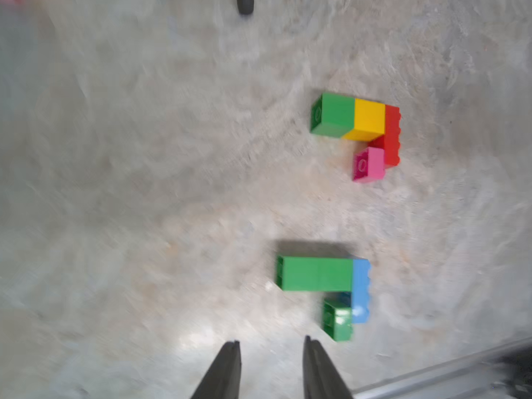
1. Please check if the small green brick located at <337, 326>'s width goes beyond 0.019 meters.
yes
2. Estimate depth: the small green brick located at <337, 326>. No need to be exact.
around 0.26 meters
